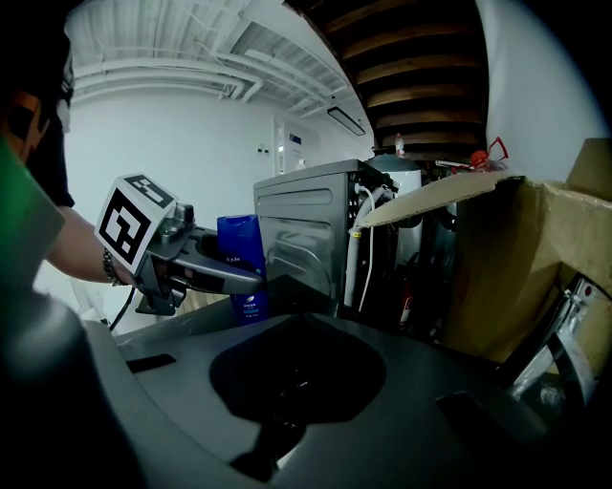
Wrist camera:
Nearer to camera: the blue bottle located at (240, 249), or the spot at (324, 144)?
The blue bottle located at (240, 249) is the nearer one.
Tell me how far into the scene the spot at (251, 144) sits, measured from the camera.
Maybe 173.0 centimeters.
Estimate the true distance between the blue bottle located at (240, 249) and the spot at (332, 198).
That's roughly 29.1 centimeters.
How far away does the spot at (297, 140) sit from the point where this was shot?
About 216.9 centimeters.
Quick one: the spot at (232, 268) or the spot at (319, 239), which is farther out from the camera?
Farther: the spot at (319, 239)
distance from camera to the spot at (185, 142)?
That's 118.6 centimeters.
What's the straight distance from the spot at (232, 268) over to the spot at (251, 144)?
Roughly 221.9 centimeters in a straight line.
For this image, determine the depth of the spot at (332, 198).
It's roughly 37.2 centimeters from the lens.
